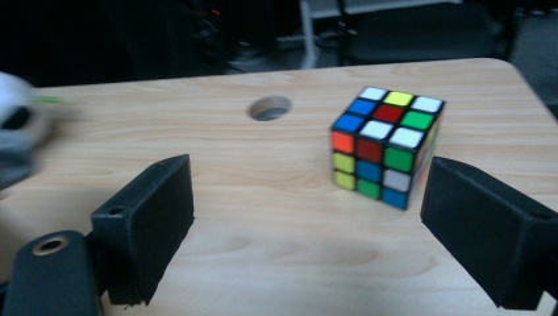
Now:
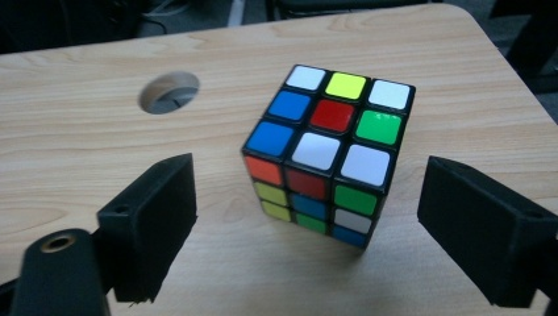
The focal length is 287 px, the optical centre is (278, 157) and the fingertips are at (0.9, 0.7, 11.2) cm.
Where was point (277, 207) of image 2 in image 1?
[345, 176]
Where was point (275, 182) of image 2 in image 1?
[349, 150]
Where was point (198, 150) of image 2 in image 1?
[289, 144]
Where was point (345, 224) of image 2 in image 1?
[392, 185]
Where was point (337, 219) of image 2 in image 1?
[386, 181]
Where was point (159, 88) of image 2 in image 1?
[262, 106]
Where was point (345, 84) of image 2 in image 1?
[398, 98]
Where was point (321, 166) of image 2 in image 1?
[378, 137]
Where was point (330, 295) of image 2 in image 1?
[375, 236]
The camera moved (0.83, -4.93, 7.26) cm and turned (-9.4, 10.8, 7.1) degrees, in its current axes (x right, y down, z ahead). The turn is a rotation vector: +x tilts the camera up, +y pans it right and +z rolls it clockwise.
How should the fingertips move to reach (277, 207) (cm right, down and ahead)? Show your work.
In image 1: (345, 176)
Lens distortion: small
Without the rotation = (345, 176) rotated by (9.4, -10.8, -7.1) degrees = (289, 124)
Shift in y = 124 - 207 = -83 px
Pixels from centre = 124 - 157 = -33 px
Depth = (focal length · move down - pixels from centre · move ahead) / shift = (287 · (-4.93) - (-33) · 7.26) / (-83) = (-1414.91 - (-239.58)) / (-83) = -1175.33 / (-83) = 14.2 cm
Right of the camera = (x - centre x) · depth / focal length = (277 - 278) · 14.2 / 287 = 0.0 cm
Down from the camera = (y - centre y) · depth / focal length = (207 - 157) · 14.2 / 287 = 2.5 cm
Offset = (right, down, depth) - fingertips = (0.0, 2.5, 14.2) - (0.9, 0.7, 11.2) = (-0.9, 1.8, 3.0) cm
If I closed now, would that point be between the fingertips? no
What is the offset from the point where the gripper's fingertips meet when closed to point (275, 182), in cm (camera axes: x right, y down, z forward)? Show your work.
In image 1: (349, 150)
Lens distortion: small
Without the rotation = (349, 150) rotated by (9.4, -10.8, -7.1) degrees = (290, 98)
Shift in y = 98 - 182 = -84 px
Pixels from centre = 98 - 157 = -59 px
Depth = (focal length · move down - pixels from centre · move ahead) / shift = (287 · (-4.93) - (-59) · 7.26) / (-84) = (-1414.91 - (-428.34)) / (-84) = -986.57 / (-84) = 11.7 cm
Right of the camera = (x - centre x) · depth / focal length = (275 - 278) · 11.7 / 287 = -0.1 cm
Down from the camera = (y - centre y) · depth / focal length = (182 - 157) · 11.7 / 287 = 1.0 cm
Offset = (right, down, depth) - fingertips = (-0.1, 1.0, 11.7) - (0.9, 0.7, 11.2) = (-1.0, 0.3, 0.5) cm
If I closed now, would that point be between the fingertips? yes
